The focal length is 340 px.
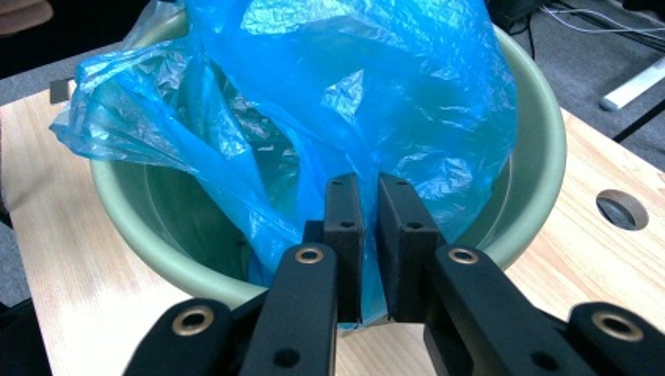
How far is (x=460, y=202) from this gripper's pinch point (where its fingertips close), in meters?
0.04

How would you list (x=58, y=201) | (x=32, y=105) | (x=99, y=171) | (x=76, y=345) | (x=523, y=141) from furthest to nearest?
(x=32, y=105)
(x=58, y=201)
(x=76, y=345)
(x=523, y=141)
(x=99, y=171)

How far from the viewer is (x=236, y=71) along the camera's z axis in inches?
5.06

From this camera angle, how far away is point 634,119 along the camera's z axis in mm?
1268

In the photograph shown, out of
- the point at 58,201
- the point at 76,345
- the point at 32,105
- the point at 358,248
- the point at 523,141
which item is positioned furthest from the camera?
the point at 32,105

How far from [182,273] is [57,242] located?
1.070 ft

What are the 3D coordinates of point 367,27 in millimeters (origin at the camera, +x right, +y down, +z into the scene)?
(13, -58, 123)

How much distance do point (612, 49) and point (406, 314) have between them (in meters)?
1.98

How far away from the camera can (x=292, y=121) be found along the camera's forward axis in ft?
0.40

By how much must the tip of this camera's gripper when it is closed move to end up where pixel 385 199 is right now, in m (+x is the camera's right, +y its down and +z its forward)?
(0.006, -0.003, -0.020)

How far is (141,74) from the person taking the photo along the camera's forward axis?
140mm

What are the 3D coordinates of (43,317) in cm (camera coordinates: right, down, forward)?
(-24.8, 11.2, 29.1)

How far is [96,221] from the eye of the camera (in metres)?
0.34

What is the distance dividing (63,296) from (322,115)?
321 millimetres

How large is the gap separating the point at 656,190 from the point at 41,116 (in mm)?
725

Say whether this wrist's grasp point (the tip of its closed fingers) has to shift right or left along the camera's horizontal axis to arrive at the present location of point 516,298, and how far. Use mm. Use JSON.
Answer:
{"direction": "right", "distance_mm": 23}

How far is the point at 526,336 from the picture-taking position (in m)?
0.05

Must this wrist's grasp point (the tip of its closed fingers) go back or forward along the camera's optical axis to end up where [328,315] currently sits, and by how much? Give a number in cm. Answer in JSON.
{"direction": "back", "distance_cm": 5.7}

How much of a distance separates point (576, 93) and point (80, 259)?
5.397 feet

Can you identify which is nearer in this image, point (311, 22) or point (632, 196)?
point (311, 22)

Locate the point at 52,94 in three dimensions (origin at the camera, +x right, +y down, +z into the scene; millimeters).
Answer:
(-367, -122, 444)

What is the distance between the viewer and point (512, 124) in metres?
0.13

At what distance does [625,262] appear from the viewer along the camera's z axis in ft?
1.07

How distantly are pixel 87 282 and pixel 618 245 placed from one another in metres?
0.51

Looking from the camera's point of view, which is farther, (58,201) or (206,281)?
(58,201)

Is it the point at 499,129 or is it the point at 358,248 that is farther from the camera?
the point at 499,129

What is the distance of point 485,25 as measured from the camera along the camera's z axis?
0.14 meters
